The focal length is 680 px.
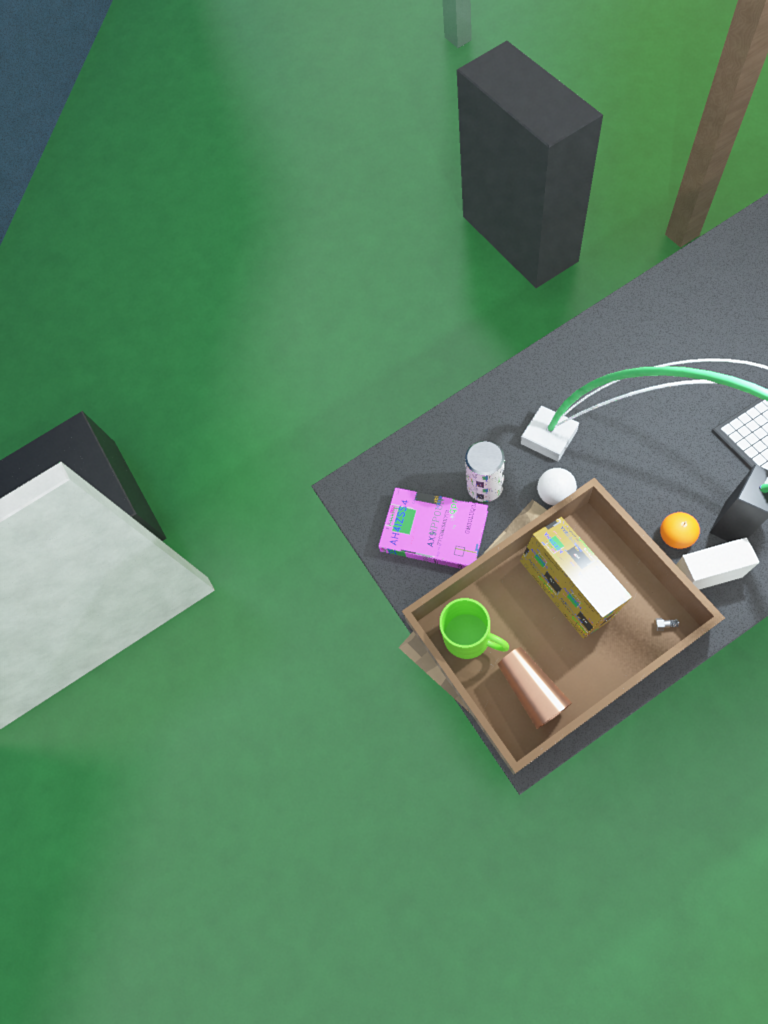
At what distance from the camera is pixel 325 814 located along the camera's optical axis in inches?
76.12

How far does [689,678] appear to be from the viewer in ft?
6.353

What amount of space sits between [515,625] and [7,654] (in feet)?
4.741

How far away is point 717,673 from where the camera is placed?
6.336 feet

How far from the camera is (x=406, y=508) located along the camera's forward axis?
1244 millimetres

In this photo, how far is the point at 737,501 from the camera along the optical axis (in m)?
1.046

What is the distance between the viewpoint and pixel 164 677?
7.074ft

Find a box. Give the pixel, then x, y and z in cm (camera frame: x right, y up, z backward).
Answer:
(573, 577), at (29.6, -10.2, -106.5)

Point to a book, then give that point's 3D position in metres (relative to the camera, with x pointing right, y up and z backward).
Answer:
(433, 528), at (0.089, -0.030, -1.222)

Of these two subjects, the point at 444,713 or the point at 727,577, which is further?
the point at 444,713

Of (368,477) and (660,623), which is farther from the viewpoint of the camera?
(368,477)

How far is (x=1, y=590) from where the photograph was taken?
1629 millimetres

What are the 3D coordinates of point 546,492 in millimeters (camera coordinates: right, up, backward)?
(284, 34, -1190)

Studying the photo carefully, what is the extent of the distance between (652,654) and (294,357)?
6.043ft

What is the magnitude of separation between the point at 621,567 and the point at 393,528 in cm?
40.1

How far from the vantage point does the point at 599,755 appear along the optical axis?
189.2cm

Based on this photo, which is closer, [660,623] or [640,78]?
[660,623]

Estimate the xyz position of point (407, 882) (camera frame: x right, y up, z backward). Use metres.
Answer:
(0.063, -1.000, -1.839)

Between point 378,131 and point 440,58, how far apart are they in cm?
50.8
